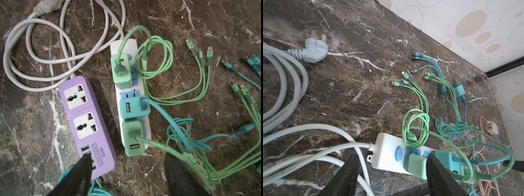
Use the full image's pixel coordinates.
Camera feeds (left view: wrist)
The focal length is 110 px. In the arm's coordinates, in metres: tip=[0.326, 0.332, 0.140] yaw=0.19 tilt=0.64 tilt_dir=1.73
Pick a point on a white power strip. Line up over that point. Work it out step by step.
White power strip: pixel (131, 45)
Where the gripper would land: (126, 143)
Error right in the picture ≈ 0.011 m
Error up in the picture ≈ 0.152 m
Picture right, in the arm's axes = (cos(yaw), sin(yaw)) = (cos(0.19), sin(0.19)) = (0.982, 0.189)
Picture up, in the arm's axes = (-sin(yaw), cos(yaw)) = (-0.189, 0.982)
Move = error right * picture right + error up * picture up = 0.011 * (0.982, 0.189) + 0.152 * (-0.189, 0.982) = (-0.018, 0.151) m
New position = tip + move = (0.326, 0.332) + (-0.018, 0.151) = (0.308, 0.483) m
Distance to move = sqrt((-0.018)^2 + 0.151^2) = 0.152 m
Lined up to begin with (within 0.02 m)? 0.152 >= 0.02, so no
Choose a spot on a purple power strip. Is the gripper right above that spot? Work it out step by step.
Purple power strip: pixel (87, 120)
Where the gripper would land: (126, 143)
Error right in the picture ≈ -0.065 m
Error up in the picture ≈ 0.027 m
Picture right, in the arm's axes = (cos(yaw), sin(yaw)) = (cos(0.19), sin(0.19)) = (0.982, 0.189)
Picture up, in the arm's axes = (-sin(yaw), cos(yaw)) = (-0.189, 0.982)
Move = error right * picture right + error up * picture up = -0.065 * (0.982, 0.189) + 0.027 * (-0.189, 0.982) = (-0.069, 0.014) m
New position = tip + move = (0.326, 0.332) + (-0.069, 0.014) = (0.257, 0.346) m
Distance to move = sqrt((-0.069)^2 + 0.014^2) = 0.070 m
Lined up (within 0.02 m)? 0.070 >= 0.02, so no
